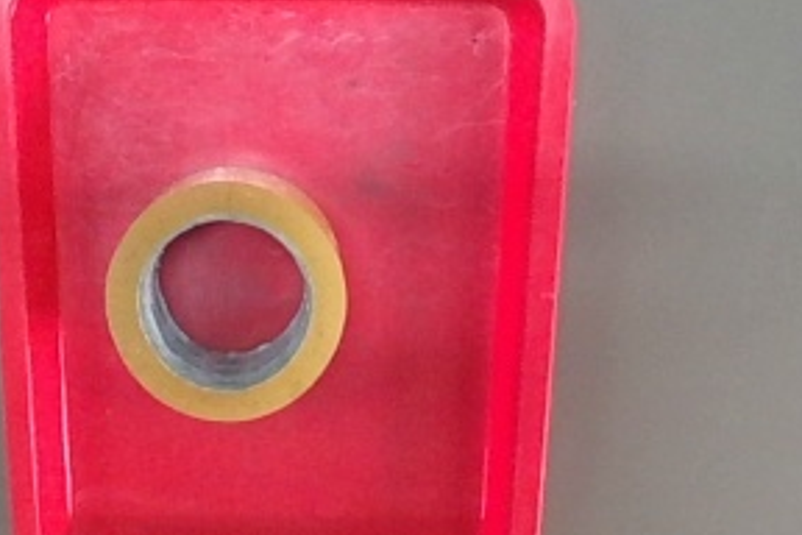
Operator: Would a computed width ratio of the red tray at column 360, row 93 over the tape above one be a mistake?
Robot: no
Operator: With a single light equally far from each, which of the tape or the red tray at column 360, row 93 would shade a bigger patch of the surface behind it?
Robot: the red tray
Operator: Is it false that the tape sits right of the photo's centre?
Robot: yes
